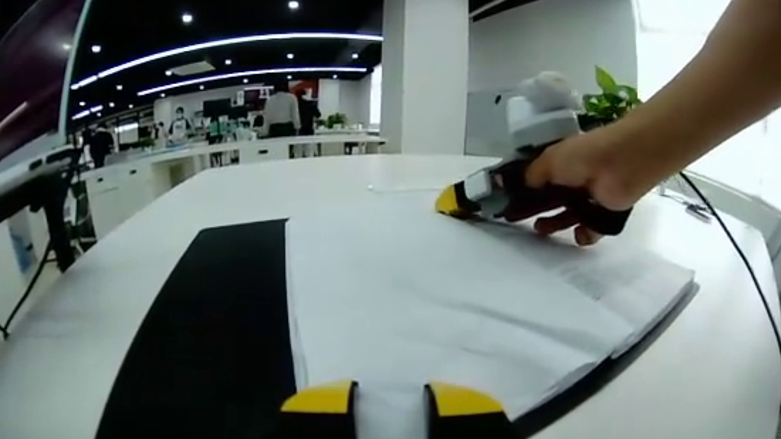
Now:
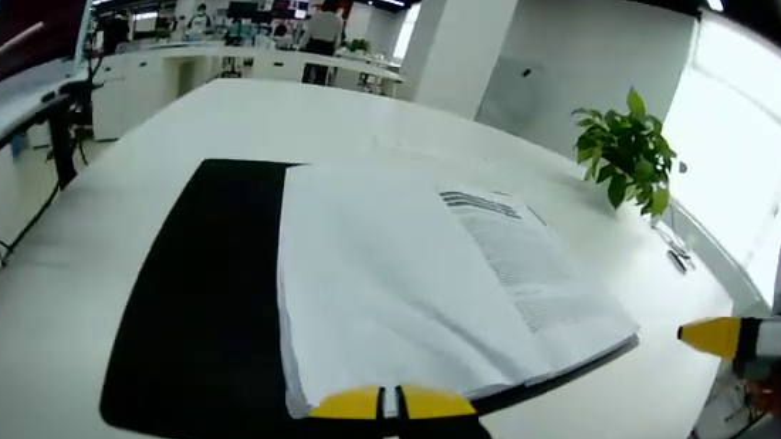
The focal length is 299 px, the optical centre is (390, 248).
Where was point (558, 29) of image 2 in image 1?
[513, 46]
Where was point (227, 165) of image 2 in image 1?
[225, 230]
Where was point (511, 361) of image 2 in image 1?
[588, 334]
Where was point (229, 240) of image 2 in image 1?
[231, 290]
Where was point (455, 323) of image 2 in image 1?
[507, 315]
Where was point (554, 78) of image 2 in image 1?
[524, 95]
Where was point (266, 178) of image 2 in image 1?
[265, 233]
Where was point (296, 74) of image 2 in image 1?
[282, 156]
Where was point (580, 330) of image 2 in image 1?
[640, 287]
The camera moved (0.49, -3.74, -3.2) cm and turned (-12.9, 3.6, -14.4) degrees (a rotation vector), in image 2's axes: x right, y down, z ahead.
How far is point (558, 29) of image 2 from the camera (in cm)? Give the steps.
Same point in image 1: (513, 46)
Lens distortion: too large to triangulate
Estimated depth: about 231.5 cm
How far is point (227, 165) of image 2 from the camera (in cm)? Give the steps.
Same point in image 1: (225, 230)
Lens distortion: too large to triangulate
Estimated depth: about 31.3 cm
